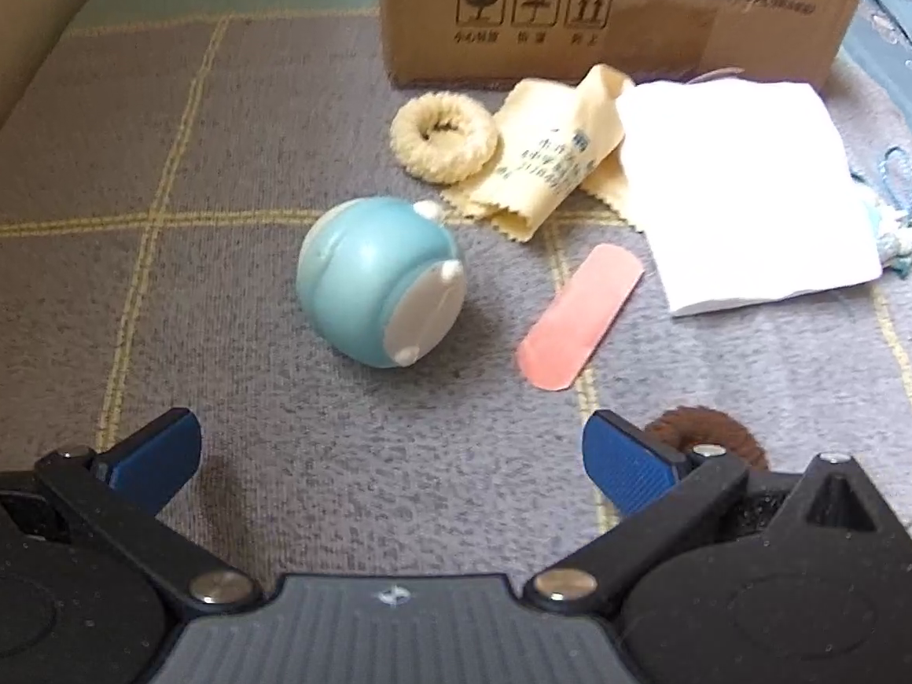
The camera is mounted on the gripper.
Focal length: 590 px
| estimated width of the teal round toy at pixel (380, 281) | 45 mm. |
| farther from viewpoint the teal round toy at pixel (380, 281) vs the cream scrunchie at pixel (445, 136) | The cream scrunchie. |
